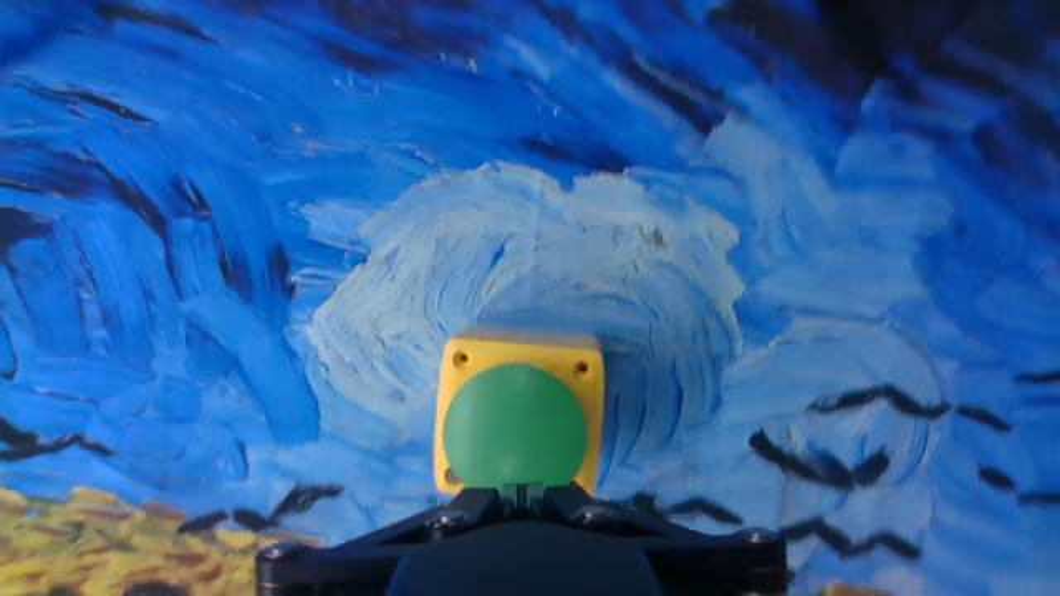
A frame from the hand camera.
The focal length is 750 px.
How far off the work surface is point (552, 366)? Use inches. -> roughly 2.7 inches
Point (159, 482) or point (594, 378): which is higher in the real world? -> point (594, 378)
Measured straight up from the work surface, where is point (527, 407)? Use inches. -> roughly 3.4 inches
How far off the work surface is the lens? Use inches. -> roughly 15.2 inches
